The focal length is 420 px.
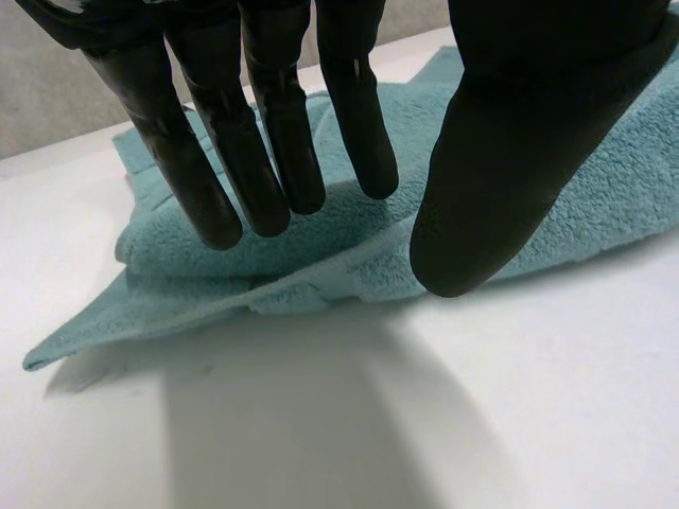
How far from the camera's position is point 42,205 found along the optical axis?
0.444 meters

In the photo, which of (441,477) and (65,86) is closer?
(441,477)

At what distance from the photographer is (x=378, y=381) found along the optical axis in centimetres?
20.9

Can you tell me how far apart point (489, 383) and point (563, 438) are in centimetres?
3.7

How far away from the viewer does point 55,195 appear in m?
0.458

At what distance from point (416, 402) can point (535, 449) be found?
53mm

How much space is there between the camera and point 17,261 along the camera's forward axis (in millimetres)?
362

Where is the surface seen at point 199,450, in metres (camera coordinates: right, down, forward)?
(-0.067, 0.092, 0.198)

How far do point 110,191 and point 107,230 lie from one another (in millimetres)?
87

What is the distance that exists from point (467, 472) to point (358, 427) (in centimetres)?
5.0

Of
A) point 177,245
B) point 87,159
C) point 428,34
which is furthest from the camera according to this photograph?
point 428,34

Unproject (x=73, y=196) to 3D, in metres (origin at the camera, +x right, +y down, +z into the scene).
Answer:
(-0.289, -0.067, 0.448)

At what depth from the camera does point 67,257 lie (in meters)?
0.353

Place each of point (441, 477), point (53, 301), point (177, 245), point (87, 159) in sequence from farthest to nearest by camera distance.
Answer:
point (87, 159) → point (53, 301) → point (177, 245) → point (441, 477)

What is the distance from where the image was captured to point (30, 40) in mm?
549

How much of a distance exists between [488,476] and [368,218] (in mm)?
126

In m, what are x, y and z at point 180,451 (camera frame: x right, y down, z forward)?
(-0.077, 0.093, 0.199)

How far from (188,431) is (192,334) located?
0.062m

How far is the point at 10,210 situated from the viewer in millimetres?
449

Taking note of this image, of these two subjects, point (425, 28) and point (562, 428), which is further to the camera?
point (425, 28)

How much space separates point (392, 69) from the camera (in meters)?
0.611

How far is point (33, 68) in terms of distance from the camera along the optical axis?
56.4 centimetres

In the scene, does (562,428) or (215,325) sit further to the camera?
(215,325)
